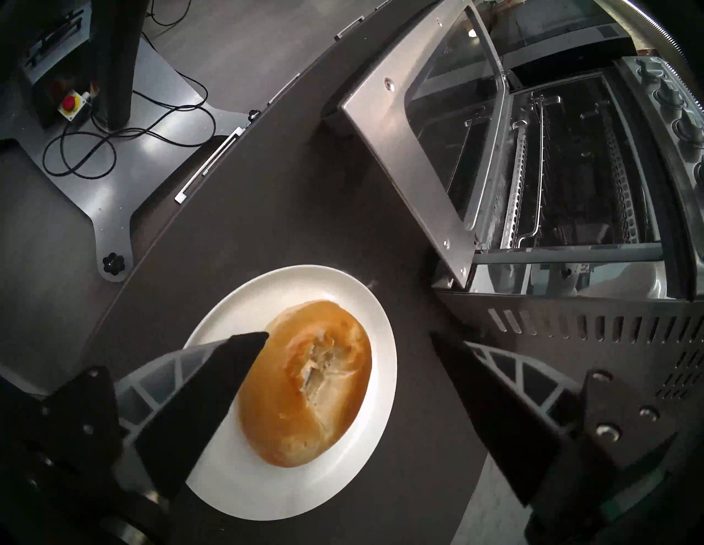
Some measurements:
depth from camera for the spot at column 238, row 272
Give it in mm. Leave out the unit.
169
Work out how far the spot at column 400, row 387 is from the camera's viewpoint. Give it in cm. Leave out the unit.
27.0
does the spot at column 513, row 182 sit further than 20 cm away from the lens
Yes.
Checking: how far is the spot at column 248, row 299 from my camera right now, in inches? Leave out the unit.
6.5
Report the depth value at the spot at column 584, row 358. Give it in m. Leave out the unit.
0.240
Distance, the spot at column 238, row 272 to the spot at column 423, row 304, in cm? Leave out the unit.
20.6
